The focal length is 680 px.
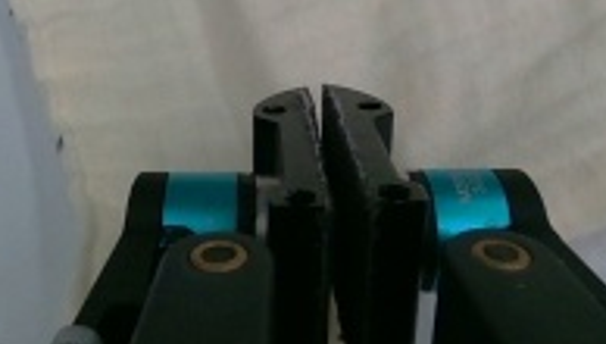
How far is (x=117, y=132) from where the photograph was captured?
120mm

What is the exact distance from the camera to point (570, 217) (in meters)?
0.112

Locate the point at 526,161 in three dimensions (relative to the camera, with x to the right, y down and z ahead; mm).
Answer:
(36, -2, 115)

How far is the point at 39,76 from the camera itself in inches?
4.93

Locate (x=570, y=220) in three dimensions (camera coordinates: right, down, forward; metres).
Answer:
(0.042, 0.007, 0.111)

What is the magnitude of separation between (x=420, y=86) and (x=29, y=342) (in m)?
0.077

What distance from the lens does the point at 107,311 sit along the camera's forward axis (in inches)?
2.79

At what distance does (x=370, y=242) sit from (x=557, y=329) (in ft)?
0.073

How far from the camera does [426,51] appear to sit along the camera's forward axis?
12.4cm

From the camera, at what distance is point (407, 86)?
0.398 feet

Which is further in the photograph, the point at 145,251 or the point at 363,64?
the point at 363,64

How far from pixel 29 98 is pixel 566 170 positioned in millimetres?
96

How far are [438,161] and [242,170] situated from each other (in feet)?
0.115

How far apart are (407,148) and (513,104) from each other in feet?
0.071

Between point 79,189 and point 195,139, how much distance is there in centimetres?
2.2

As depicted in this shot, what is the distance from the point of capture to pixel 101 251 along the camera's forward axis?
112 millimetres

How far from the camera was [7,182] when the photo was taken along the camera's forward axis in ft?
0.386

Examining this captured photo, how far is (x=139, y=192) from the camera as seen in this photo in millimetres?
84

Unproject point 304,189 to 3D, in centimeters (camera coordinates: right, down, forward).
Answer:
(0.0, 0.2, 7.9)
